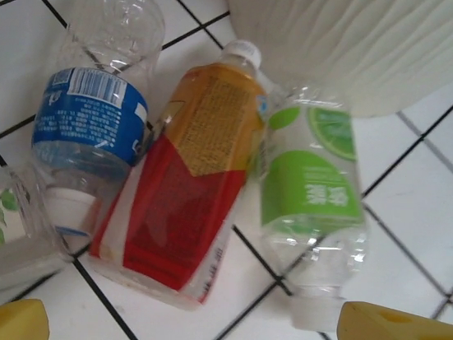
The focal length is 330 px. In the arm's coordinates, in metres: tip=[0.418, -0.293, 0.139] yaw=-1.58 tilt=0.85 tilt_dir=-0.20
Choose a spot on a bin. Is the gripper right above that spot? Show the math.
Bin: at (353, 48)
Going straight down, the gripper lands at: (150, 319)
Gap right in the picture ≈ 0.123 m
Gap up in the picture ≈ 0.172 m
Picture right, in the arm's axes = (cos(yaw), sin(yaw)) = (cos(-1.58), sin(-1.58)) = (-0.009, -1.000)
Picture up, in the arm's axes = (-sin(yaw), cos(yaw)) = (1.000, -0.009)
Move = gap right × picture right + gap up × picture up = 0.123 × (-0.009, -1.000) + 0.172 × (1.000, -0.009) = (0.171, -0.125) m
Goal = tip + move = (0.418, -0.293) + (0.171, -0.125) = (0.589, -0.418) m
Length of the move = √(0.171² + (-0.125)²) = 0.212 m
Lined up (within 0.02 m)? 0.212 ≥ 0.02, so no
